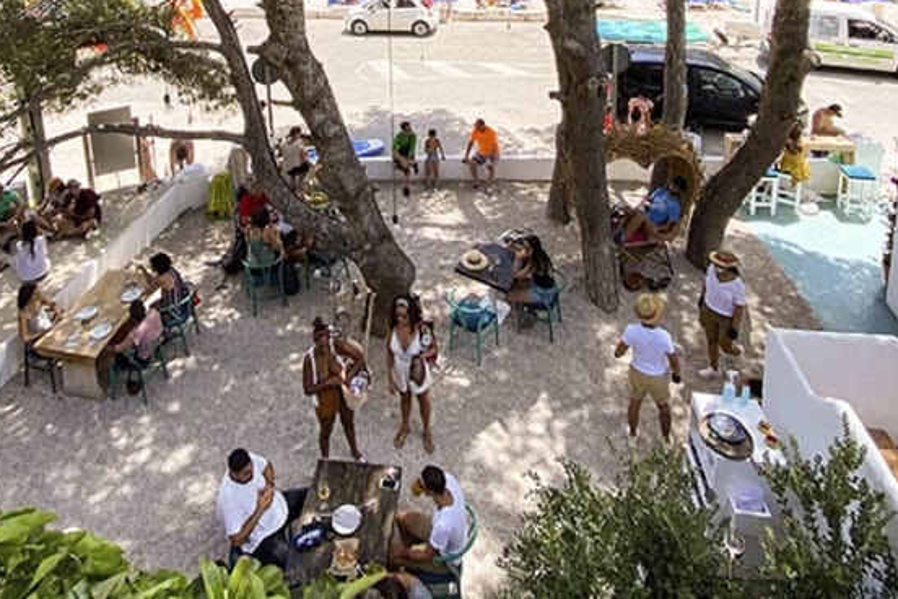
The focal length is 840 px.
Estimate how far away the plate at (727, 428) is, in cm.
552.7
